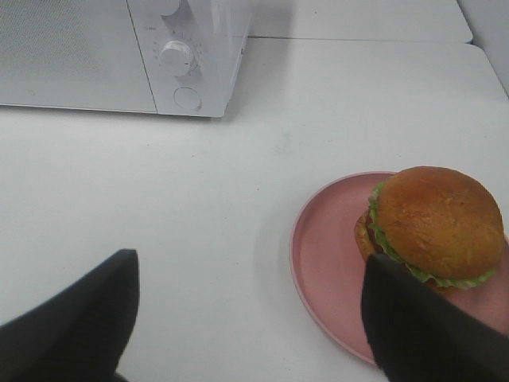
[request] What's the remaining forward stroke to the microwave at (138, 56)?
[reply] 40.2 centimetres
[request] How far are the pincers' tips from the burger?
[reply] 24.6 centimetres
[request] Say the move that gets the fingers lined up with the microwave.
[reply] Left: 13.1 centimetres; up: 3.6 centimetres
[request] Report the distance the pink plate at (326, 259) lies ahead of the fingertips along the gripper's heading.
[reply] 23.9 centimetres
[request] Right or left: which way to slide the gripper toward the pink plate?
[reply] Right
